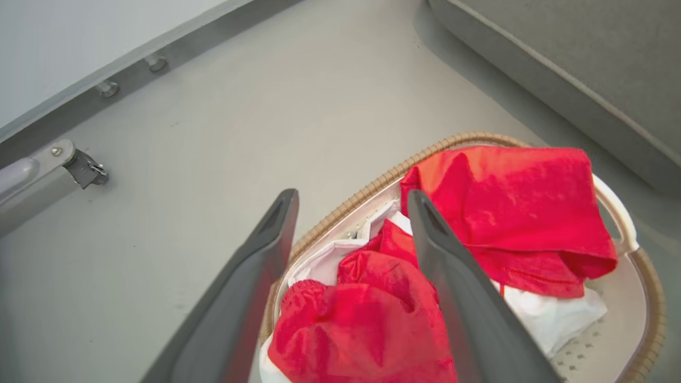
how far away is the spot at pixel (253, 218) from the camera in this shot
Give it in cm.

Approx. 41.7 cm

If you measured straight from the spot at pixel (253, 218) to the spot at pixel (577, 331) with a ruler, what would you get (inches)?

Approx. 15.8 in

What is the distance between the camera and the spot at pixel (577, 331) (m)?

Approx. 0.243 m

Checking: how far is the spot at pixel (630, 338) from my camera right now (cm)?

Approx. 20.0 cm

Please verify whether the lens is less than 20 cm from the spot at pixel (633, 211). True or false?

False

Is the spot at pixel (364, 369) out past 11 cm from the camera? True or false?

True

